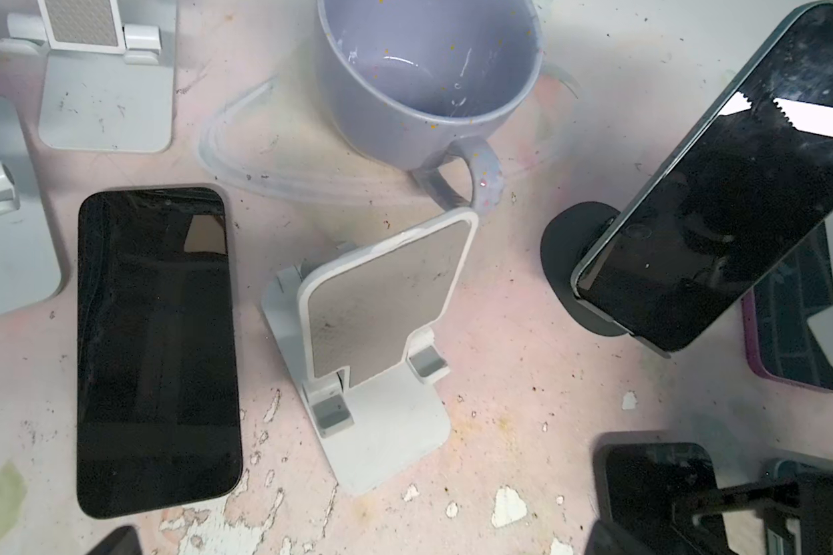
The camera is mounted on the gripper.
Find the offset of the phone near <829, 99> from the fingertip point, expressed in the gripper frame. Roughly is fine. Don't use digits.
Right twenty centimetres; up seven centimetres; forward fourteen centimetres
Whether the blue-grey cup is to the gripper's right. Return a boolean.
True
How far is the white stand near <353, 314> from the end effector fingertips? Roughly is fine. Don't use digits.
Seven centimetres
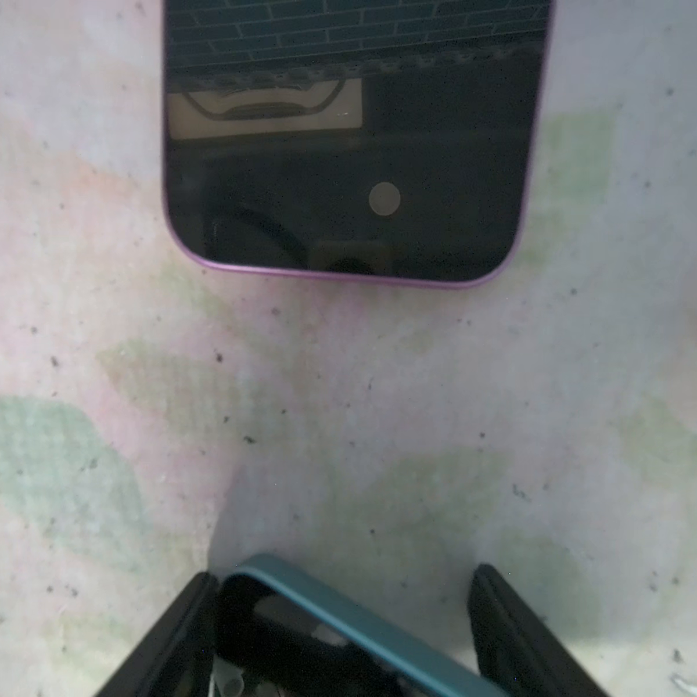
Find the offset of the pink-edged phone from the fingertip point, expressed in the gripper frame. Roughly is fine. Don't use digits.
Right zero centimetres; up nine centimetres; forward two centimetres
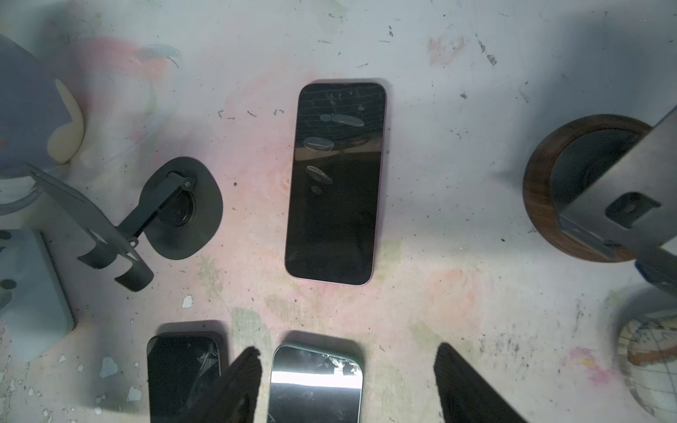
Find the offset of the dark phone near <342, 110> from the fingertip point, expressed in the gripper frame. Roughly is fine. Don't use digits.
Right zero centimetres; up eight centimetres; forward fourteen centimetres
